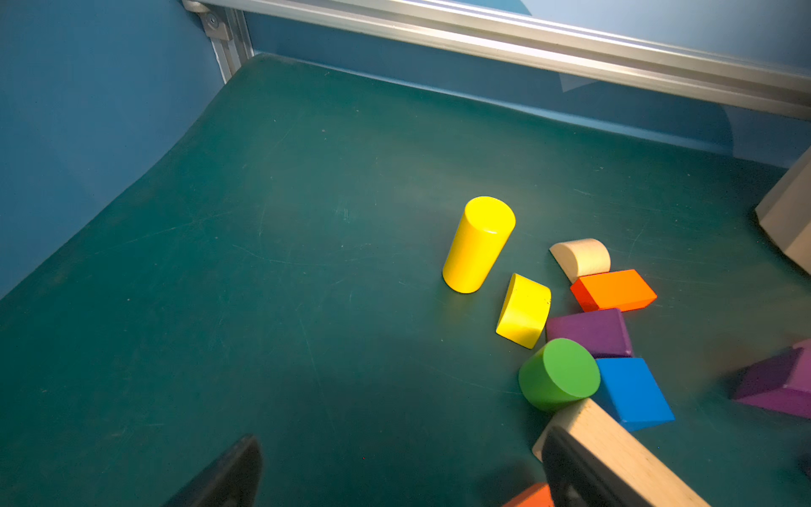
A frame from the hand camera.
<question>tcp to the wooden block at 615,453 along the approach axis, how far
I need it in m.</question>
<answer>0.018 metres</answer>
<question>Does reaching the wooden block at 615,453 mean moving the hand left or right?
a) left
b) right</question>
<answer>b</answer>
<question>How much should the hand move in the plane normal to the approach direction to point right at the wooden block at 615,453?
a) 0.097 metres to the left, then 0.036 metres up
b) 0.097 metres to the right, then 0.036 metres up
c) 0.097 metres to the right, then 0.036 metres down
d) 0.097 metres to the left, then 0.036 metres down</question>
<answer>c</answer>
